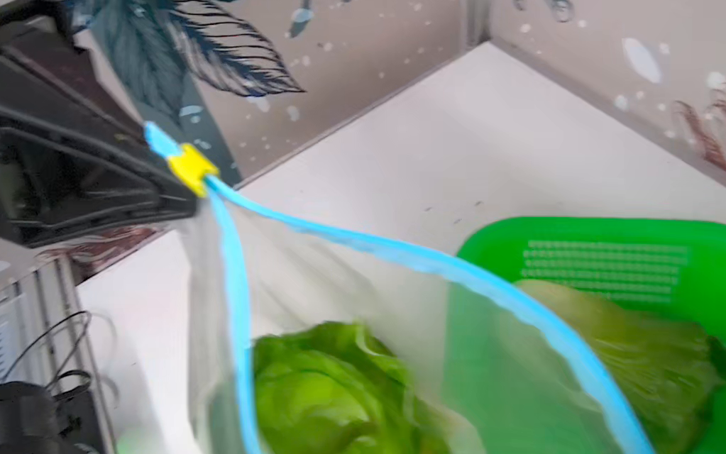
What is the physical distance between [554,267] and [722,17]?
324mm

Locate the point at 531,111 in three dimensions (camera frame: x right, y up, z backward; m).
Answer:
(0.230, 0.147, -0.688)

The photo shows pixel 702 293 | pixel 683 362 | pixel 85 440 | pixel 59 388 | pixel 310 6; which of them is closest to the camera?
pixel 683 362

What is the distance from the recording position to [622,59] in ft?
2.172

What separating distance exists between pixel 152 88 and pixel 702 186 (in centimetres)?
66.6

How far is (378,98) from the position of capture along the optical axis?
82.6cm

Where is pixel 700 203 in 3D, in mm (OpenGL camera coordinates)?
(371, 22, -558)

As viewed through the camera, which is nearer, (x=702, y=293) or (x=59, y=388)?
(x=702, y=293)

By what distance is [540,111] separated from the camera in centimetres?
68.4

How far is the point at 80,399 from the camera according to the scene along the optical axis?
0.512 meters

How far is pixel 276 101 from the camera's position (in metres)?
0.718

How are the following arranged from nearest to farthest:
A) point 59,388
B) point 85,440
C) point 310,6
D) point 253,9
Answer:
point 85,440 < point 59,388 < point 253,9 < point 310,6

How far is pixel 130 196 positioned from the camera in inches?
6.74

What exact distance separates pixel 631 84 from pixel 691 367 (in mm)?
442

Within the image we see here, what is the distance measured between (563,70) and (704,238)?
398mm

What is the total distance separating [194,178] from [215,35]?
1.696 feet

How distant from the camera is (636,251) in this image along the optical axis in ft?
1.463

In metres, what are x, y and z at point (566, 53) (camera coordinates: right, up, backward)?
(0.293, 0.233, -0.733)

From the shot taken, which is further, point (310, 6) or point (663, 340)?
point (310, 6)

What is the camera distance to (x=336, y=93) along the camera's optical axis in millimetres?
771

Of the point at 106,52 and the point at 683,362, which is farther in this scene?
the point at 106,52

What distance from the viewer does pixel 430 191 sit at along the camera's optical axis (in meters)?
0.627

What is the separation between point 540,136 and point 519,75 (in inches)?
4.92
